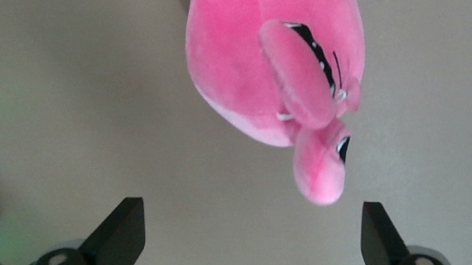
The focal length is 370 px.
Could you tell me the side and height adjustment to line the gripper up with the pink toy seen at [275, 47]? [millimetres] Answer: The sideways and vertical offset from the gripper's axis to the pink toy seen at [275, 47] is 10 millimeters right and 79 millimeters up.
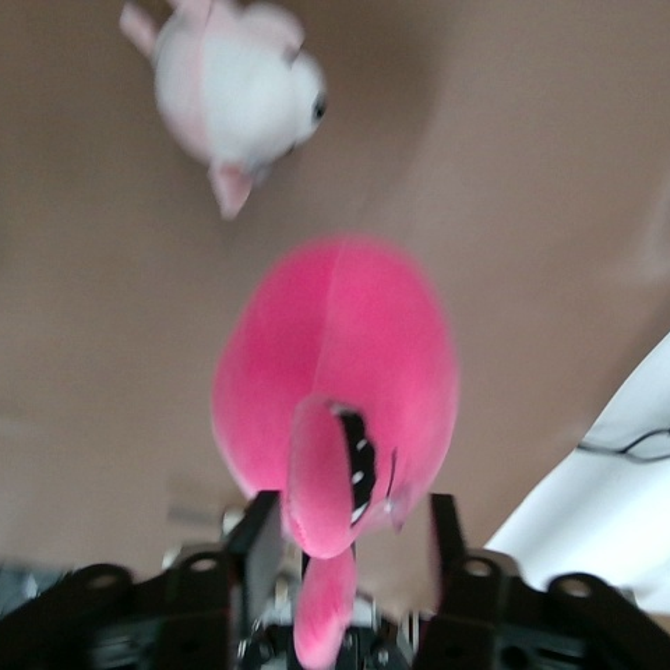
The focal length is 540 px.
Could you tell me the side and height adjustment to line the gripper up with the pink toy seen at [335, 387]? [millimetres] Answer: The sideways and vertical offset from the gripper's axis to the pink toy seen at [335, 387] is 11 millimeters left and 39 millimeters up.
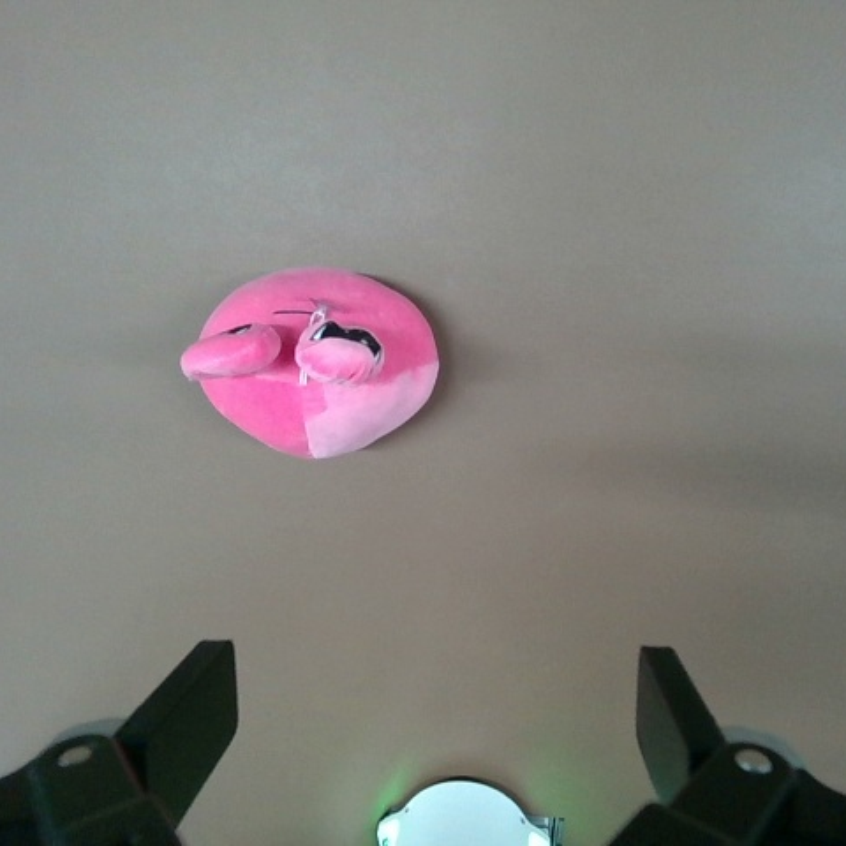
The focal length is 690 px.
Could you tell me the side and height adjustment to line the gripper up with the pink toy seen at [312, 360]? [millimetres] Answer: The sideways and vertical offset from the gripper's axis to the pink toy seen at [312, 360] is 95 millimeters left and 83 millimeters up.
